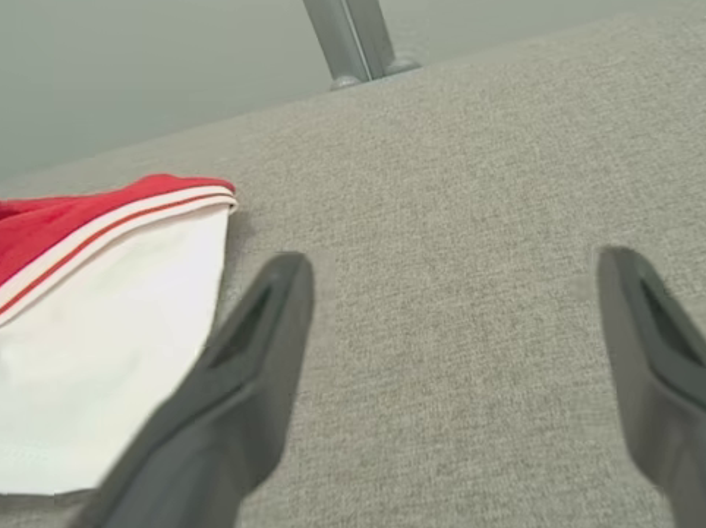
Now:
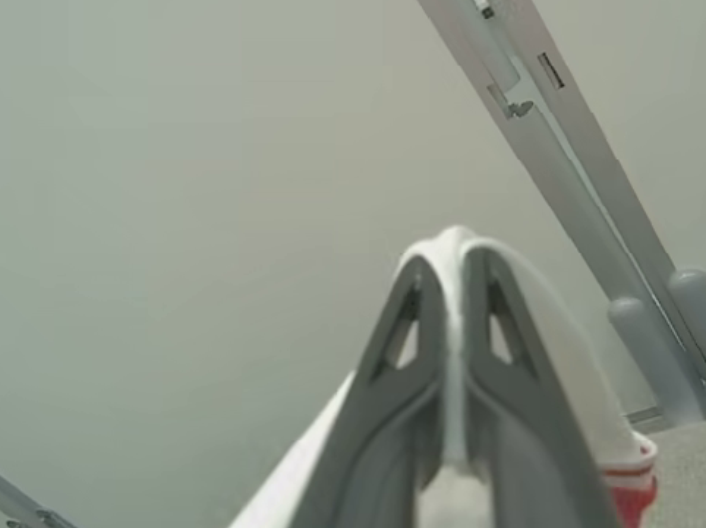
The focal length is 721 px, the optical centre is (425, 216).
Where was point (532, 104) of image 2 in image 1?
out of view
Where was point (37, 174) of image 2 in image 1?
out of view
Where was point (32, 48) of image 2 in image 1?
out of view
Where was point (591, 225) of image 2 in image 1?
out of view
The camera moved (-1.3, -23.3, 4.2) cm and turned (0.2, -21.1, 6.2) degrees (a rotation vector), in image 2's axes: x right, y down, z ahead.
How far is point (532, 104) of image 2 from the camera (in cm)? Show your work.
In image 1: out of view, so can't triangulate
Depth by eye ≈ 62.6 cm
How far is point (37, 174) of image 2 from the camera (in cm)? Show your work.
In image 1: out of view, so can't triangulate
Depth by eye ≈ 74.3 cm
